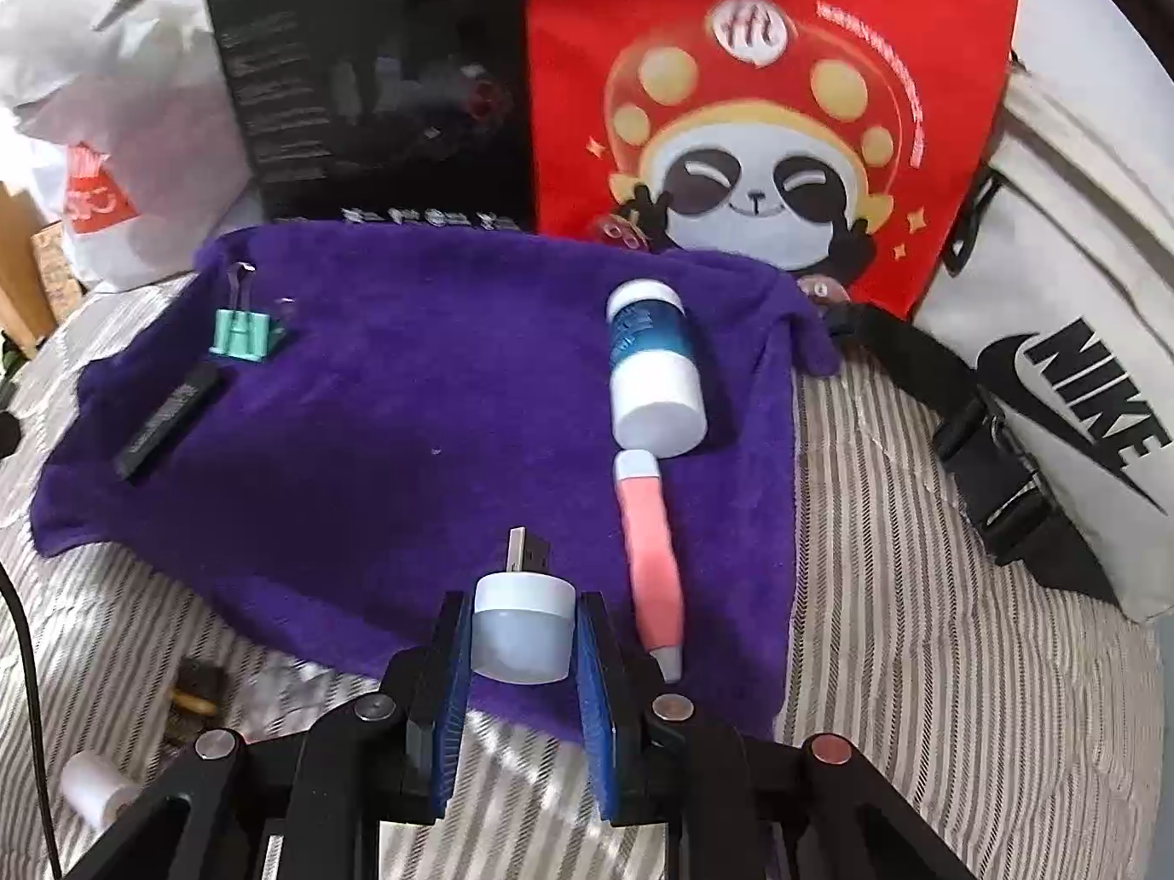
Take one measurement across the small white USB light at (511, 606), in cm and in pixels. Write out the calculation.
Physical span ≈ 2.2 cm
Edges: (473, 603), (574, 611)
Apparent span = √((574 - 473)² + (611 - 603)²) = 101 px
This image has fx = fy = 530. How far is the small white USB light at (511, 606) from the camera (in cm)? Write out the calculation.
Depth = focal length · physical span / apparent span = 530 · 2.2 / 101 = 11.5 cm
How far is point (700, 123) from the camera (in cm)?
19.4
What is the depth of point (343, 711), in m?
0.07
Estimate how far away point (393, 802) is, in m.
0.06
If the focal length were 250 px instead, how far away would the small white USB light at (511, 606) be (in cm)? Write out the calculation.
Depth = focal length · physical span / apparent span = 250 · 2.2 / 101 = 5.4 cm
